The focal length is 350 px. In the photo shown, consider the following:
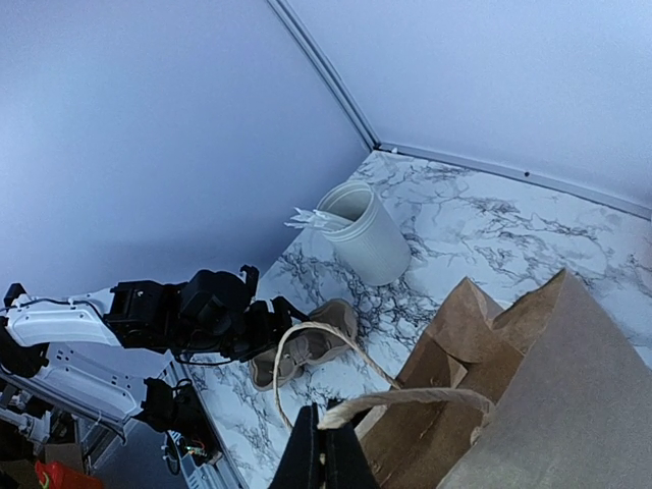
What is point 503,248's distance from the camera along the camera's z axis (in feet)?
1.64

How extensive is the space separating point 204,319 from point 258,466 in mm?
304

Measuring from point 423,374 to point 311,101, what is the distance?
2.362 feet

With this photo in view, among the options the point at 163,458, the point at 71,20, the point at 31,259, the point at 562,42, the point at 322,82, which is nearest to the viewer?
the point at 562,42

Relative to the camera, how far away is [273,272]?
31.35 inches

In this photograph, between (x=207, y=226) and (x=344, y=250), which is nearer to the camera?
(x=344, y=250)

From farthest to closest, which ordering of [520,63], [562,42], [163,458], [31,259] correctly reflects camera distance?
1. [163,458]
2. [31,259]
3. [520,63]
4. [562,42]

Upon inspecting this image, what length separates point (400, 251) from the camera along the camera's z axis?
572 millimetres

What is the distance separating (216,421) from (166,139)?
0.57 m

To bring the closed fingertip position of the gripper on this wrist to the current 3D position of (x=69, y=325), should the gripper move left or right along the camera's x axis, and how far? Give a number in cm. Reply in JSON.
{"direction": "left", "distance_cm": 31.8}

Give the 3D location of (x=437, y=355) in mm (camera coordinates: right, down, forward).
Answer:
(83, 79, 226)

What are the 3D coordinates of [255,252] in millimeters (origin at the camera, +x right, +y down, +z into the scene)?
(-148, 25, 829)

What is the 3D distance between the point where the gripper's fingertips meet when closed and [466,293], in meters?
0.17

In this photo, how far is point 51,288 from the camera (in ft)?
1.89

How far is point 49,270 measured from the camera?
0.57 m

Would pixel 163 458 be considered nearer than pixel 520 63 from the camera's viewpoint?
No

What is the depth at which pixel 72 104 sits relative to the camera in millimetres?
515

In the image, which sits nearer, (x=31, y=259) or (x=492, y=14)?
(x=492, y=14)

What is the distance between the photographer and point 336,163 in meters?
0.89

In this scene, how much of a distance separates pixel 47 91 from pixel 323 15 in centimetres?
56.9

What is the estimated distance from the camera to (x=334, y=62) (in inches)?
29.60

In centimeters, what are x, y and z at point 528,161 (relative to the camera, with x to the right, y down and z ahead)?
(38.2, -14.5, 54.9)

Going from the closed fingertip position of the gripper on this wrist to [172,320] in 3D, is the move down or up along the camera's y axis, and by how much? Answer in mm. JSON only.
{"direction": "down", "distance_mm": 42}

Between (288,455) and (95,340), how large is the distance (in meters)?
0.43

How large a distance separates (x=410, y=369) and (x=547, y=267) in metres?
0.35

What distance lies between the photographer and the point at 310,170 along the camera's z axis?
2.793 feet

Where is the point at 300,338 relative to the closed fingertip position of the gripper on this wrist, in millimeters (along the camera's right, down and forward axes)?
(-29, 102, 448)
